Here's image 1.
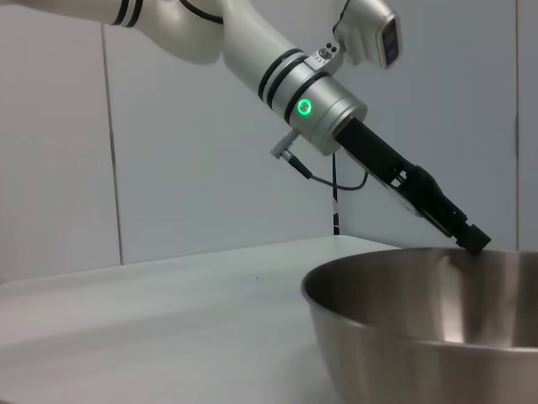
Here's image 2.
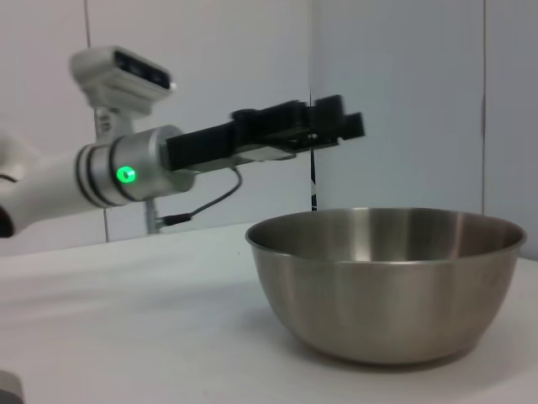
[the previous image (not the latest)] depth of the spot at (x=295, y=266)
approx. 80.6 cm
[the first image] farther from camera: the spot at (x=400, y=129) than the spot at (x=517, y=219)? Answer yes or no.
yes
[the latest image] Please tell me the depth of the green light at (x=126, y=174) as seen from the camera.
approx. 44.7 cm
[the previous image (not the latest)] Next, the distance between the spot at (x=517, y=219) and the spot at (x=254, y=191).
approx. 44.8 cm
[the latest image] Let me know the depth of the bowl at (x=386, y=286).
approx. 33.1 cm
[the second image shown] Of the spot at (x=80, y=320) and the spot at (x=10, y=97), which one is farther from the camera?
the spot at (x=10, y=97)
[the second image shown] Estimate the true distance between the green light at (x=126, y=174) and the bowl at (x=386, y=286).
approx. 24.6 cm
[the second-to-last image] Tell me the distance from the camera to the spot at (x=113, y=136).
approx. 84.9 cm
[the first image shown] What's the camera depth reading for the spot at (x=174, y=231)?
approx. 90.8 cm
